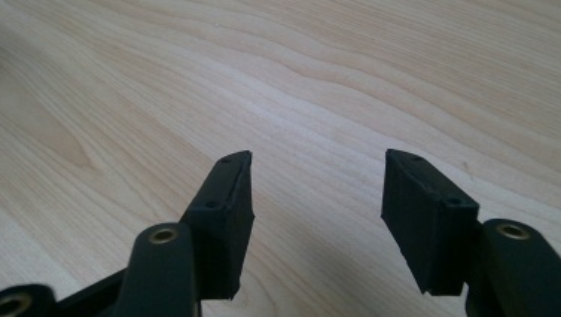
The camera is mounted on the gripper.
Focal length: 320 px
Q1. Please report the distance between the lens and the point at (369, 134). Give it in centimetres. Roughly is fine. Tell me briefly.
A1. That's 16 cm.

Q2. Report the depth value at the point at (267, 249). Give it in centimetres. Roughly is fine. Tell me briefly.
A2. Approximately 14 cm.

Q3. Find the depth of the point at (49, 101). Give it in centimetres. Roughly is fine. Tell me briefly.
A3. Looks like 19 cm.

